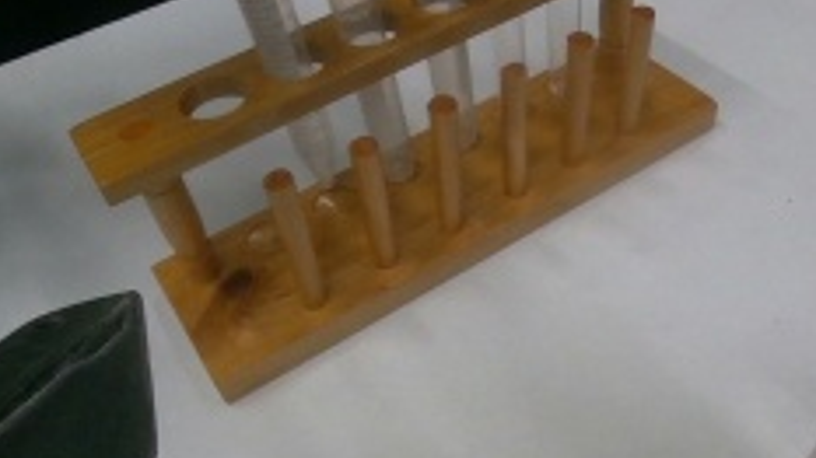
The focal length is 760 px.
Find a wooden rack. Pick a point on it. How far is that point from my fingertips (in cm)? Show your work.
Where the fingertips would meet: at (503, 323), depth ≈ 11.2 cm
Wooden rack: at (278, 284), depth ≈ 28.5 cm
Ahead = object depth - fingertip depth = 28.5 - 11.2 = 17.3 cm
Right of the fingertips ≈ -7.1 cm
Down from the fingertips ≈ -0.4 cm
Straight-line distance = √(ahead² + right² + down²) = √(17.3² + (-7.1)² + (-0.4)²) = 18.7 cm
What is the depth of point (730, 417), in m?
0.251
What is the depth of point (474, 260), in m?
0.300
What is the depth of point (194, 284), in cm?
28.9
